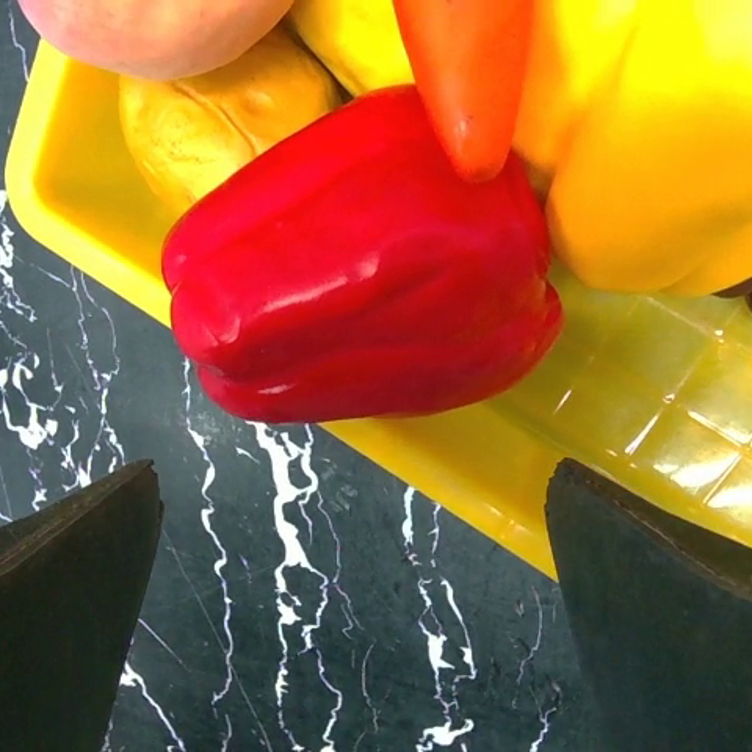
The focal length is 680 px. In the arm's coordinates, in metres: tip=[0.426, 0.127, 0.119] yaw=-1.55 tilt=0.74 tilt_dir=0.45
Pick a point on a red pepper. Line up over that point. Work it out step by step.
Red pepper: at (365, 306)
Spot straight below the gripper: (405, 421)
Offset right in the picture ≈ 0.003 m
Offset up in the picture ≈ 0.036 m
Picture right, in the arm's axes = (cos(yaw), sin(yaw)) = (cos(-1.55), sin(-1.55)) = (0.021, -1.000)
Picture up, in the arm's axes = (-sin(yaw), cos(yaw)) = (1.000, 0.021)
Move = offset right × picture right + offset up × picture up = 0.003 × (0.021, -1.000) + 0.036 × (1.000, 0.021) = (0.036, -0.002) m
Goal = tip + move = (0.426, 0.127) + (0.036, -0.002) = (0.462, 0.125) m
Distance to move = √(0.036² + (-0.002)²) = 0.036 m
Lined up to begin with (within 0.02 m)? 0.036 ≥ 0.02, so no
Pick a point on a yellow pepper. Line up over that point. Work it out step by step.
Yellow pepper: at (726, 116)
Spot straight below the gripper: (405, 421)
Offset right in the picture ≈ 0.065 m
Offset up in the picture ≈ 0.069 m
Picture right, in the arm's axes = (cos(yaw), sin(yaw)) = (cos(-1.55), sin(-1.55)) = (0.021, -1.000)
Picture up, in the arm's axes = (-sin(yaw), cos(yaw)) = (1.000, 0.021)
Move = offset right × picture right + offset up × picture up = 0.065 × (0.021, -1.000) + 0.069 × (1.000, 0.021) = (0.070, -0.064) m
Goal = tip + move = (0.426, 0.127) + (0.070, -0.064) = (0.496, 0.063) m
Distance to move = √(0.070² + (-0.064)²) = 0.095 m
Lined up to begin with (within 0.02 m)? 0.095 ≥ 0.02, so no
